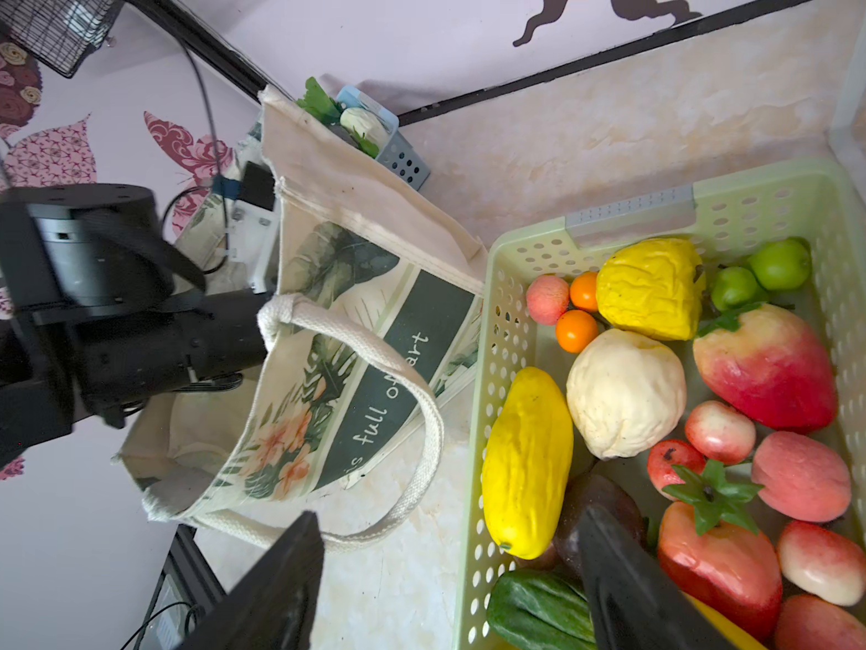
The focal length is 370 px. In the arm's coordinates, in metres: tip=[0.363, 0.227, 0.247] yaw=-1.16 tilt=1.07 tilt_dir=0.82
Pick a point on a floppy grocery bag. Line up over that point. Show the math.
Floppy grocery bag: at (416, 345)
Spot straight below the gripper: (641, 519)
Gap right in the image ≈ -0.117 m
Gap up in the image ≈ 0.115 m
Image right, in the arm's axes = (cos(yaw), sin(yaw)) = (cos(-1.16), sin(-1.16)) = (0.399, -0.917)
Image up, in the arm's axes = (-sin(yaw), cos(yaw)) = (0.917, 0.399)
Move = gap right × image right + gap up × image up = -0.117 × (0.399, -0.917) + 0.115 × (0.917, 0.399) = (0.059, 0.153) m
Target = tip + move = (0.363, 0.227) + (0.059, 0.153) = (0.422, 0.380) m
Length of the move = √(0.059² + 0.153²) = 0.164 m
Lined up already (within 0.02 m)? 0.164 ≥ 0.02, so no
